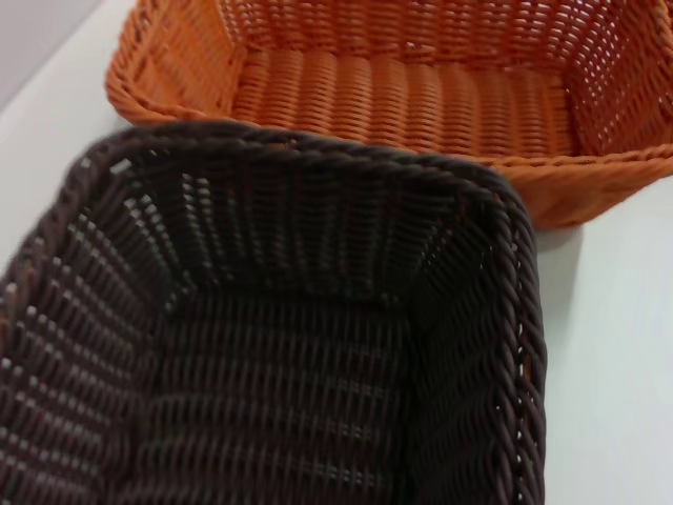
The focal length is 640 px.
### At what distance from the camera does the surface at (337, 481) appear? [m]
Approx. 0.300 metres

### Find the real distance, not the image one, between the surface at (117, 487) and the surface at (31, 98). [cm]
Approx. 29.7 centimetres

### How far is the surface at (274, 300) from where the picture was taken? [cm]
Approx. 35.9 centimetres

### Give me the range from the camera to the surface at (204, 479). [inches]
Approx. 11.9 inches

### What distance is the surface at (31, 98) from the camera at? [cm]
Approx. 46.3 centimetres

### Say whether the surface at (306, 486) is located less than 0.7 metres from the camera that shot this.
Yes

